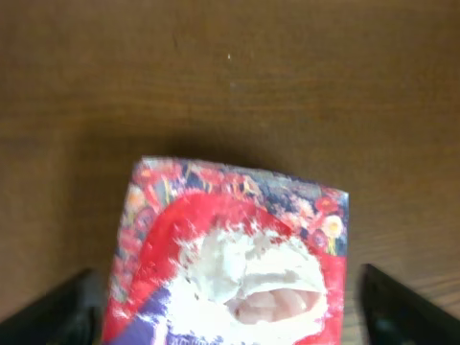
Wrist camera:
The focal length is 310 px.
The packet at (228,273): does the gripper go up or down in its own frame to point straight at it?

Move the gripper down.

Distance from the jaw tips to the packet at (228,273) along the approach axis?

Close to 4.3 centimetres.

